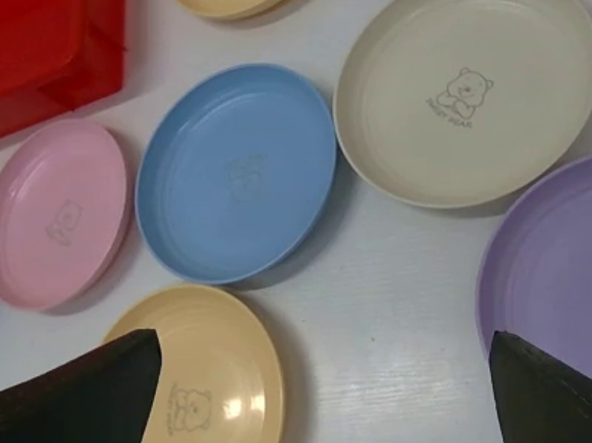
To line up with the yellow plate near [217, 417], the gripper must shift left.
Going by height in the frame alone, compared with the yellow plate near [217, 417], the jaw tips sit higher.
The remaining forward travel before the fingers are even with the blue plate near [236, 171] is 318 millimetres.
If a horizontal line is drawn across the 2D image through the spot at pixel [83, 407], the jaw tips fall above it.
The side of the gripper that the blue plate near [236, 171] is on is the left.
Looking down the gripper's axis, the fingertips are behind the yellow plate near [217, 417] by 129 millimetres.
